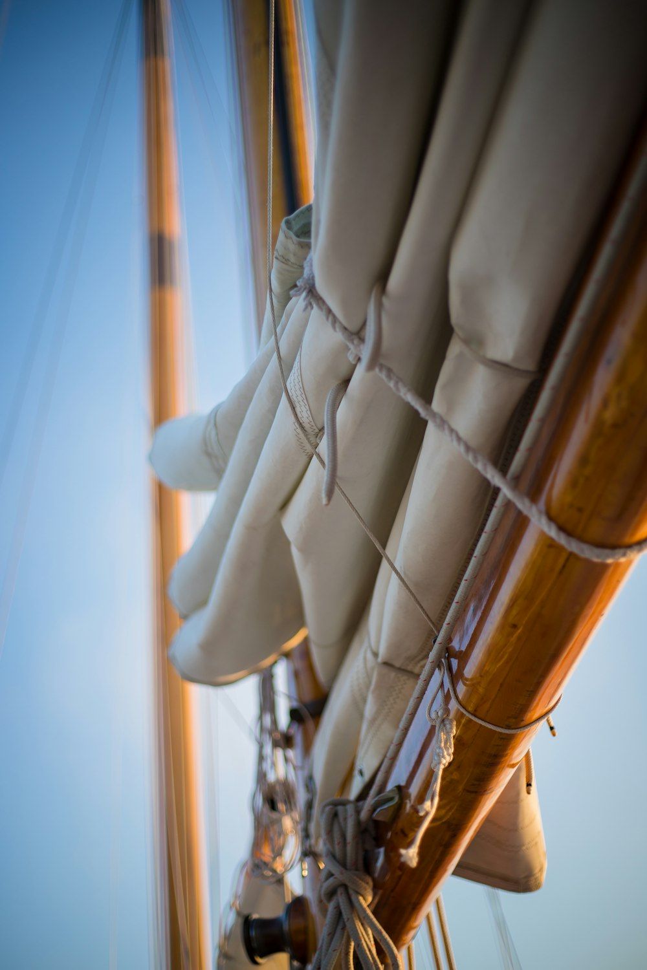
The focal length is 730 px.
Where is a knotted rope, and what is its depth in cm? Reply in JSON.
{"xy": [435, 786], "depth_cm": 91.0}
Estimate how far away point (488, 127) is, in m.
0.674
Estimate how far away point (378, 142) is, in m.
0.678
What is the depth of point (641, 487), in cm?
64.0
